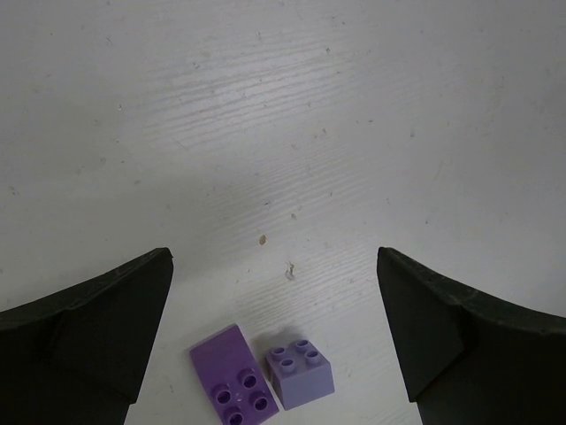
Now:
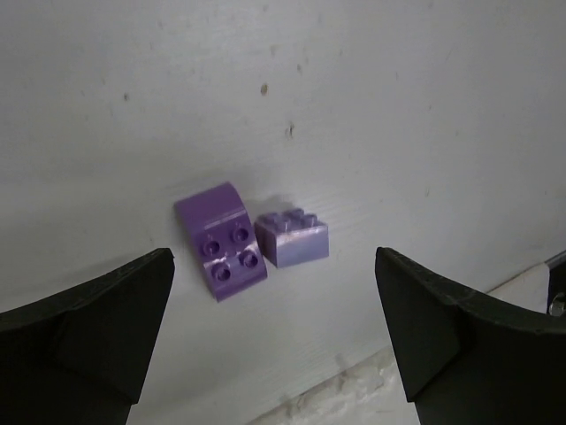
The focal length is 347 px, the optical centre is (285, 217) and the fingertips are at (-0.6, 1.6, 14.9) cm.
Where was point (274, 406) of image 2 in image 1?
out of view
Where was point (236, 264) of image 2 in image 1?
[247, 407]
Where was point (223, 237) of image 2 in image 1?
[232, 381]
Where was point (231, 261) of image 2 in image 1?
[242, 405]
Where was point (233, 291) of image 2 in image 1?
out of view
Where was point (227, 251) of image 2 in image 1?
[237, 396]
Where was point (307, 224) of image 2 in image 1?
[311, 363]
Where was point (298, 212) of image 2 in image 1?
[304, 345]
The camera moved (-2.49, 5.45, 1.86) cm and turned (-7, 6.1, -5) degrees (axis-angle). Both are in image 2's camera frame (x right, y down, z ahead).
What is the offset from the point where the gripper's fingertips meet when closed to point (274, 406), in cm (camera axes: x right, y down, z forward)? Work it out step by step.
Same point in image 1: out of view, so can't triangulate
Depth by eye ~ 23.9 cm
Right of the camera = (x - centre x) * depth / focal length = (274 - 285) * 23.9 / 347 = -0.8 cm
Down from the camera = (y - centre y) * depth / focal length = (406 - 217) * 23.9 / 347 = 13.0 cm
From the fingertips = (right, down, depth) - fingertips = (-0.8, 13.0, 23.9) - (-0.6, 1.6, 14.9) = (-0.2, 11.4, 9.0) cm
Would closing now pinch that exact spot? no
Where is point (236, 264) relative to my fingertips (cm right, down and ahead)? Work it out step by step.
Same point in image 1: (247, 407)
Lens distortion: small
With the camera's turn undone = (247, 407) rotated by (7, -6.1, 5) degrees = (198, 353)
Parallax in y = 353 - 264 = 89 px
Pixels from centre = 353 - 217 = 136 px
Depth = (focal length * move down - pixels from centre * move ahead) / parallax = (347 * 5.45 - 136 * 1.86) / 89 = (1891.15 - 252.96) / 89 = 1638.19 / 89 = 18.4 cm
Right of the camera = (x - centre x) * depth / focal length = (236 - 285) * 18.4 / 347 = -2.6 cm
Down from the camera = (y - centre y) * depth / focal length = (264 - 217) * 18.4 / 347 = 2.5 cm
From the fingertips = (right, down, depth) - fingertips = (-2.6, 2.5, 18.4) - (-0.6, 1.6, 14.9) = (-2.0, 0.9, 3.5) cm
Would closing now pinch that exact spot? no
